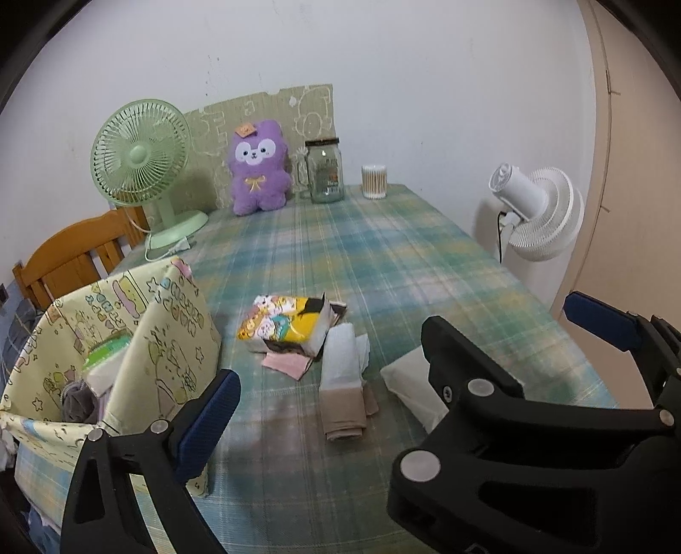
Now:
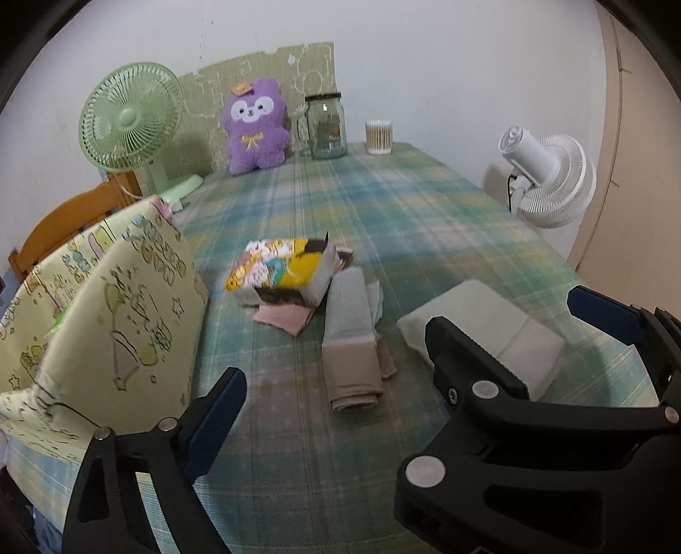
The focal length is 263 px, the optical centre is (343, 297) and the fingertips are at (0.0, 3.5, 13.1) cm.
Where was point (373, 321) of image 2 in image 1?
[361, 369]
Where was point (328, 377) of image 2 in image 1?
[324, 414]
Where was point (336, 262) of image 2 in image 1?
[332, 317]
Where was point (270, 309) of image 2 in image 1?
[276, 356]
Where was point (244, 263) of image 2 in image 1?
[253, 316]
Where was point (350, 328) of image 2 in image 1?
[342, 375]
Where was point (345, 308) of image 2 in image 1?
[338, 357]
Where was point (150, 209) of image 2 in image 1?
[173, 270]
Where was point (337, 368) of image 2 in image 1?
[330, 407]
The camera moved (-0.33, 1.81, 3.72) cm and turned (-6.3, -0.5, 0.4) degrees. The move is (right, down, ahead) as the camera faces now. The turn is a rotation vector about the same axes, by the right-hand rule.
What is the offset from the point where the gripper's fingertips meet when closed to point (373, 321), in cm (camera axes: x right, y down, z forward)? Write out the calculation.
In image 1: (361, 369)
Lens distortion: too large to triangulate
Estimated depth ≈ 16.3 cm
Right of the camera = (x − centre x) × depth ÷ focal length = (373 − 343) × 16.3 ÷ 263 = 1.9 cm
Down from the camera = (y − centre y) × depth ÷ focal length = (321 − 297) × 16.3 ÷ 263 = 1.5 cm
From the fingertips = (right, down, depth) − fingertips = (1.9, 1.5, 16.3) − (0.0, 3.5, 13.1) = (1.9, -2.0, 3.2) cm
Would closing now pinch that exact spot? no
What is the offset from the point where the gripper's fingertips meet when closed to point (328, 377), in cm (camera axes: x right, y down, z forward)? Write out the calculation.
In image 1: (324, 414)
Lens distortion: small
Corrected for the turn = (324, 414) rotated by (6.3, 0.5, -0.4) degrees = (328, 381)
Disparity in y = 381 − 377 = 4 px, too small to triangulate
Estimated depth ≈ 13.3 cm
Right of the camera ≈ -0.8 cm
Down from the camera ≈ 4.2 cm
From the fingertips = (right, down, depth) − fingertips = (-0.8, 4.2, 13.3) − (0.0, 3.5, 13.1) = (-0.8, 0.7, 0.2) cm
Would closing now pinch that exact spot? yes
